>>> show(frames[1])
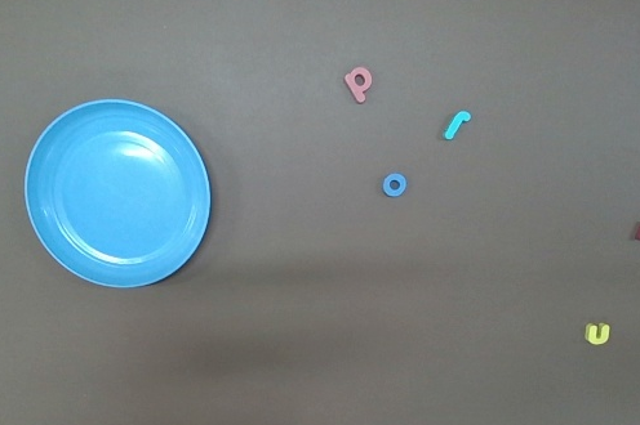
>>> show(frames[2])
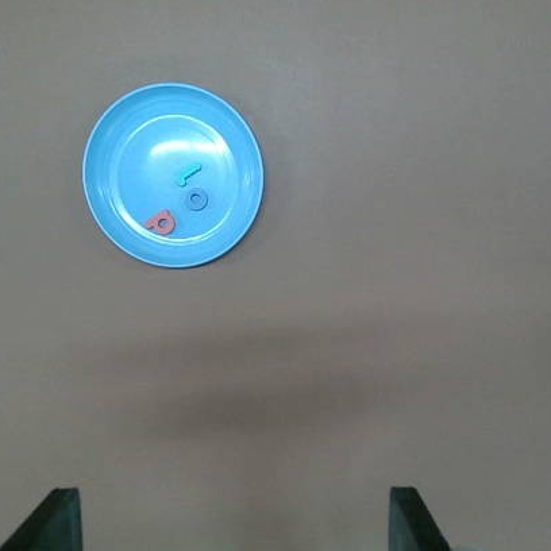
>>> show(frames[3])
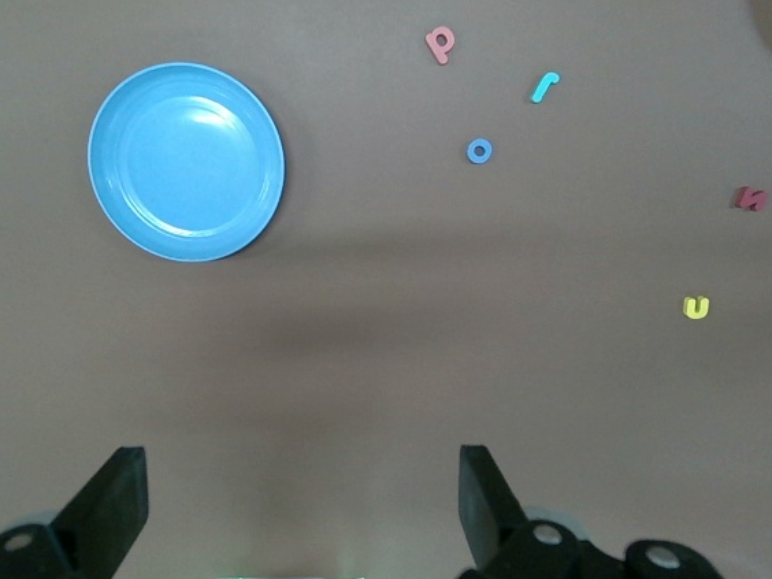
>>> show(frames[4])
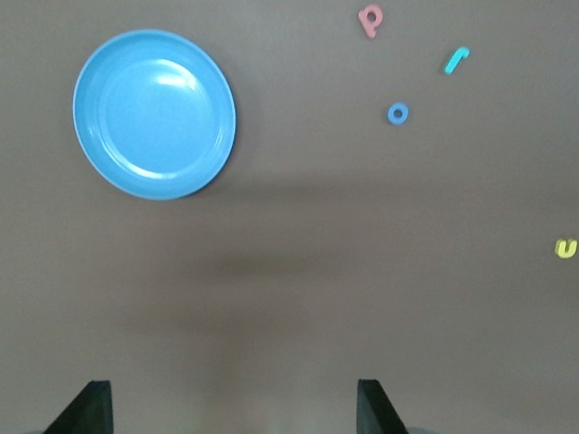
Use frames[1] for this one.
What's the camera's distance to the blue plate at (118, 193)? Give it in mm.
547 millimetres
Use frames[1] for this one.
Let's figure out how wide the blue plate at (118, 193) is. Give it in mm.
198 millimetres
